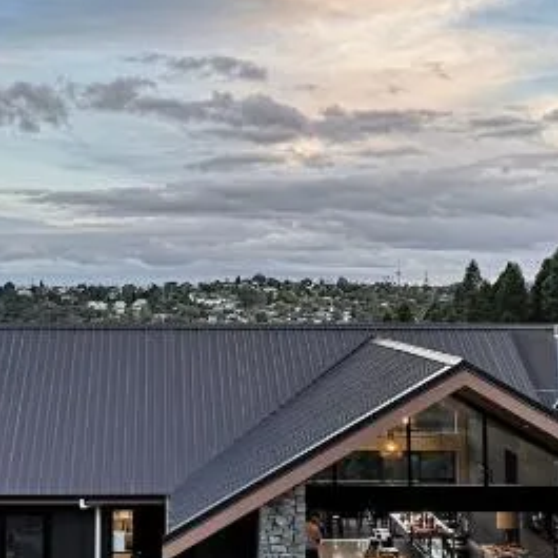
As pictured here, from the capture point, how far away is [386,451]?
55.0 feet

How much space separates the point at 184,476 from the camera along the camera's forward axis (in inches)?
730

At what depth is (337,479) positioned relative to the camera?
1699 centimetres

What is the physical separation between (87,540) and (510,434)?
6.40 meters

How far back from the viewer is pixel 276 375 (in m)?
21.4

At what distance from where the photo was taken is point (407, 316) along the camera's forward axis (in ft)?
241

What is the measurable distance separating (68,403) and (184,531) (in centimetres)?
546

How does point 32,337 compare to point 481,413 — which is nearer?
point 481,413

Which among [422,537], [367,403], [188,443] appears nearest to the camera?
[367,403]

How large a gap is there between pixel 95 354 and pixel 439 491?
23.0 ft

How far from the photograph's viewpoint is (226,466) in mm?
17676

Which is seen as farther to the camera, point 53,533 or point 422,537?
point 422,537

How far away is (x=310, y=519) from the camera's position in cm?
1764

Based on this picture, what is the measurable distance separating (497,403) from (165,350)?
781cm

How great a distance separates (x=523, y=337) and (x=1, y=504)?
1020 cm

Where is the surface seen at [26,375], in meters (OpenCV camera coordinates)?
(-4.26, 1.64, 20.62)

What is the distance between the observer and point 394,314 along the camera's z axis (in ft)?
249

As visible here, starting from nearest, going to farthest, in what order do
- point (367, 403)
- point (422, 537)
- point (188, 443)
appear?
point (367, 403), point (188, 443), point (422, 537)

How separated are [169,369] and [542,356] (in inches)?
259

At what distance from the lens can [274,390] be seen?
21.0 metres

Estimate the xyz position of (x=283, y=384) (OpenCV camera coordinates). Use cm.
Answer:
(5, 177, 2114)

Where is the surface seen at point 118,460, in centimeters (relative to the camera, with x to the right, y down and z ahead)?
(-245, 275, 1885)
